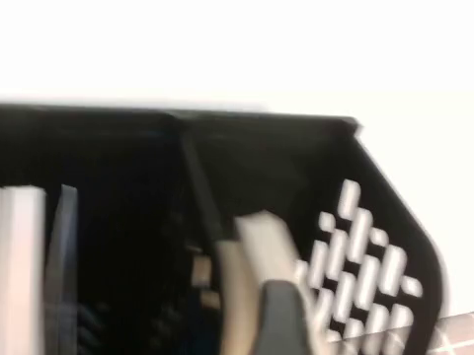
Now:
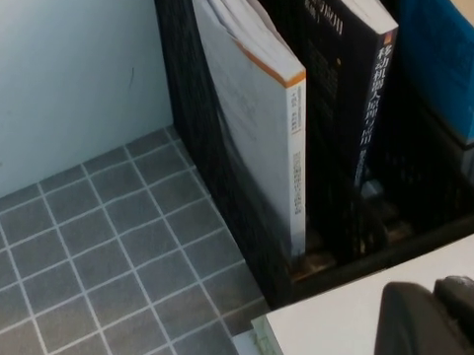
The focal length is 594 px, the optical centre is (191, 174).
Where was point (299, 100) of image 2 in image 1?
out of view
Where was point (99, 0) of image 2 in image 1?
out of view
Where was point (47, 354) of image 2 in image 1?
out of view
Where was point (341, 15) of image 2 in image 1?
out of view
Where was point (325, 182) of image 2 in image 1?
out of view
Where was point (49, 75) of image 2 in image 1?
out of view
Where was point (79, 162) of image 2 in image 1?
out of view
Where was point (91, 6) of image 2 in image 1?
out of view
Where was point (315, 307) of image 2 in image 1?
out of view
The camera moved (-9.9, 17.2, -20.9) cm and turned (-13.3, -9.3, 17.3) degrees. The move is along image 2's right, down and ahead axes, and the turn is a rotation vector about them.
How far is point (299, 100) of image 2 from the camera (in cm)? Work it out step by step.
Match in image 1: out of view, so can't triangulate
Depth by eye ≈ 34.6 cm
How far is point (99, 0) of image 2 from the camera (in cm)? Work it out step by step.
Match in image 1: out of view, so can't triangulate
Depth by eye ≈ 51.6 cm
